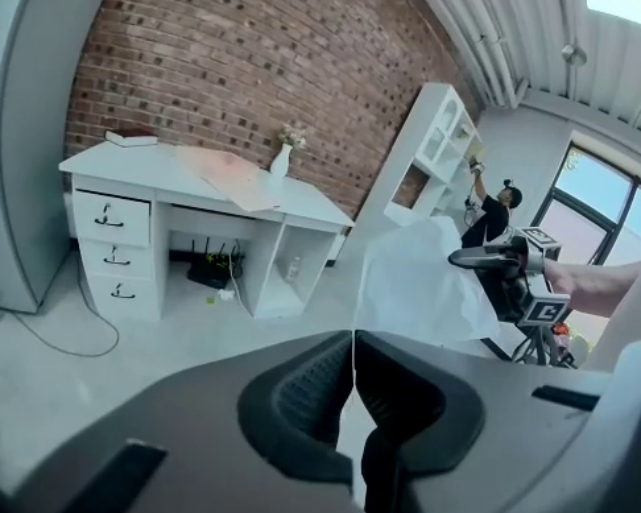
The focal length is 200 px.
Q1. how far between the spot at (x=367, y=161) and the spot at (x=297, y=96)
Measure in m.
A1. 0.79

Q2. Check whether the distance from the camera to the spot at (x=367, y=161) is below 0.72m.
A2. no

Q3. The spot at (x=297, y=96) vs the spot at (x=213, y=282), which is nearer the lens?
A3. spot at (x=297, y=96)

